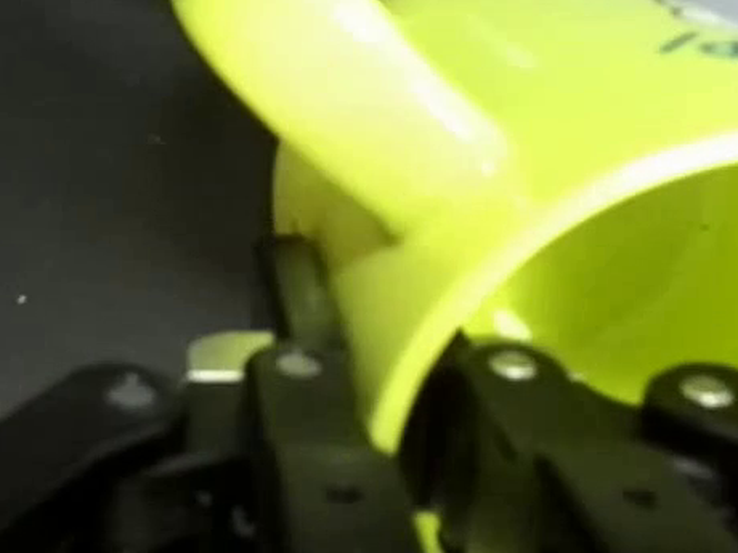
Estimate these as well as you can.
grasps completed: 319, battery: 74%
(1) the depth at the spot at pixel (x=448, y=496)? [cm] Answer in a sentence.
Solution: The depth is 13.9 cm.
(2) So which is further, the spot at pixel (x=13, y=488) or the cup located at (x=587, y=69)? Tell me briefly.
Solution: The cup located at (x=587, y=69), by depth.
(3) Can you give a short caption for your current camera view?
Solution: A robot gripper closes around the rim of a shiny mug lying on a dark surface.
(4) How far does the camera sit from the spot at pixel (x=448, y=138)? [cm] Tell me briefly.
Solution: Approximately 13.8 cm.
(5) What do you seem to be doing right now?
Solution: You seem to be gripping a mug by its rim, perhaps to pick it up or move it.
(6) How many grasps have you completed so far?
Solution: 319 grasps
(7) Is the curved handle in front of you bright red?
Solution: No, it's yellow-green.
